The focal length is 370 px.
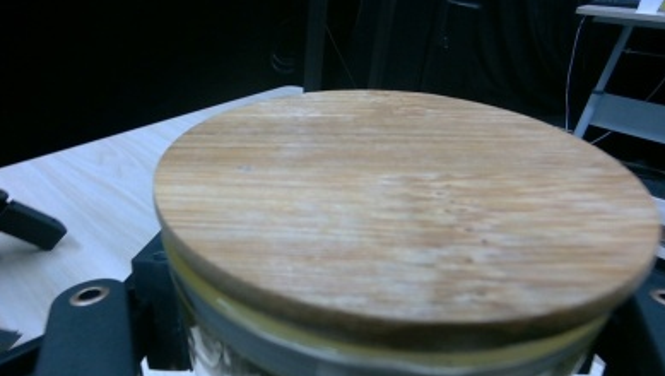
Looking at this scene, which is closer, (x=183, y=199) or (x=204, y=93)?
(x=183, y=199)

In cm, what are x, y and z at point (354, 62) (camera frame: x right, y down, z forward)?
(10.1, -57.9, 172.2)

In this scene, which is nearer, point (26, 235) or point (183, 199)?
point (183, 199)

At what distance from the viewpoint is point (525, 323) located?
48 mm

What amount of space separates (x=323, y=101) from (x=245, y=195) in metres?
0.050

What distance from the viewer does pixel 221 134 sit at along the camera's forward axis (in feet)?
0.287

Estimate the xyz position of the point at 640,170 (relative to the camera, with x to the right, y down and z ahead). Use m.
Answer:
(1.518, -0.088, 1.872)

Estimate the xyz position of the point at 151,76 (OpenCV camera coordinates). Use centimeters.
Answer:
(-60.8, -37.5, 122.5)

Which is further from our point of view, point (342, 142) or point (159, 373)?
point (159, 373)

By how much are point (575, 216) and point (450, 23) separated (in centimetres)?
170.1

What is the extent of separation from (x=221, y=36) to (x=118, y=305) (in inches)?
59.88

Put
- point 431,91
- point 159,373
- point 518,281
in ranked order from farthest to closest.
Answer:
point 431,91
point 159,373
point 518,281

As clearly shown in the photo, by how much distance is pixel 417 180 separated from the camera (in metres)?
0.074

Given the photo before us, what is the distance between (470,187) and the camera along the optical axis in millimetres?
73

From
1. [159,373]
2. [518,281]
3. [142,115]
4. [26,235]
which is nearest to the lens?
[518,281]

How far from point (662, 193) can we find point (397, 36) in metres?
1.372

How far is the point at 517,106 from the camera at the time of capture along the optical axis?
205.7 centimetres

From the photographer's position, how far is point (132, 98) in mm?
1192

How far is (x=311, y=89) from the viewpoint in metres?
0.289

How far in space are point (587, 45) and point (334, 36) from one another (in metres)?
1.135

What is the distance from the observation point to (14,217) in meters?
0.249

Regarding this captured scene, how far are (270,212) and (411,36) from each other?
169.5cm

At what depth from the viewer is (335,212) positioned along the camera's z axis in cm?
6.4
